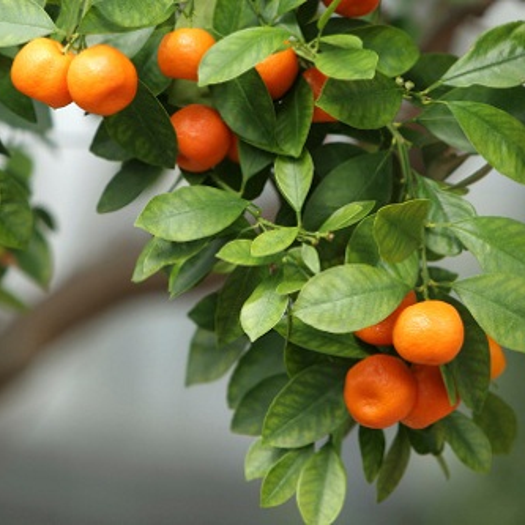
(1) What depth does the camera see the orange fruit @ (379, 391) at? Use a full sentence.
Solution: The range from the camera to the orange fruit @ (379, 391) is 83.0cm.
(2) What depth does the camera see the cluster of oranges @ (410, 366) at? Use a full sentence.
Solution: The range from the camera to the cluster of oranges @ (410, 366) is 86.7cm.
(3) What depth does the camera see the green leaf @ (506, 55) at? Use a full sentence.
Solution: The range from the camera to the green leaf @ (506, 55) is 85.2cm.
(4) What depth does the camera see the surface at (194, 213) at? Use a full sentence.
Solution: The range from the camera to the surface at (194, 213) is 85.2cm.
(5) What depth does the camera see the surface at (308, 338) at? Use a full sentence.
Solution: The range from the camera to the surface at (308, 338) is 84.5cm.
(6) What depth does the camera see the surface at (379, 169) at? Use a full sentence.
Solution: The range from the camera to the surface at (379, 169) is 88.8cm.
